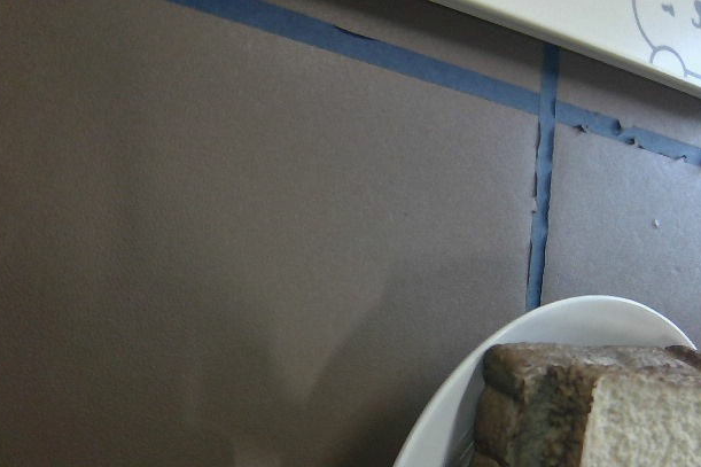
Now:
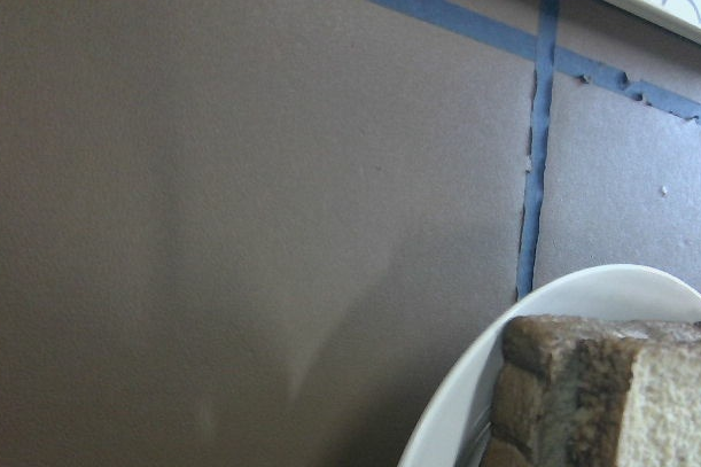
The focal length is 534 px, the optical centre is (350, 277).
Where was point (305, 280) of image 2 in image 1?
[345, 311]
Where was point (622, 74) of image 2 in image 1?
[616, 121]
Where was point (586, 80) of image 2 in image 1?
[584, 129]
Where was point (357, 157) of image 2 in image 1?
[387, 205]
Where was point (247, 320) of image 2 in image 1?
[297, 347]
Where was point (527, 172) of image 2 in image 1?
[533, 212]
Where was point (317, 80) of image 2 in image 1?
[354, 142]
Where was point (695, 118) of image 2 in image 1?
[683, 157]
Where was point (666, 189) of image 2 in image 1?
[657, 222]
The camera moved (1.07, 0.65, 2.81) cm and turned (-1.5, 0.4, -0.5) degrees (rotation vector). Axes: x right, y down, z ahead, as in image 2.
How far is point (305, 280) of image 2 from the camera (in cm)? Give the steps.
Same point in image 1: (345, 311)
Lens distortion: small
Without the rotation = (345, 311) rotated by (1.5, -0.4, 0.5) degrees = (341, 297)
Disparity in x = 341 − 305 = 36 px
Pixels from centre = 341 − 350 = -9 px
Depth = (focal length × move right − pixels from centre × move ahead) / disparity = (534 × 1.07 − (-9) × 2.81) / 36 = (571.38 − (-25.29)) / 36 = 596.67 / 36 = 16.6 cm
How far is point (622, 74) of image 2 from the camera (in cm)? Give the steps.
Same point in image 1: (616, 121)
Lens distortion: small
Without the rotation = (616, 121) rotated by (1.5, -0.4, 0.5) degrees = (615, 109)
Disparity in y = 109 − 74 = 35 px
Pixels from centre = 109 − 277 = -168 px
Depth = (focal length × move down − pixels from centre × move ahead) / disparity = (534 × 0.65 − (-168) × 2.81) / 35 = (347.1 − (-472.08)) / 35 = 819.18 / 35 = 23.4 cm
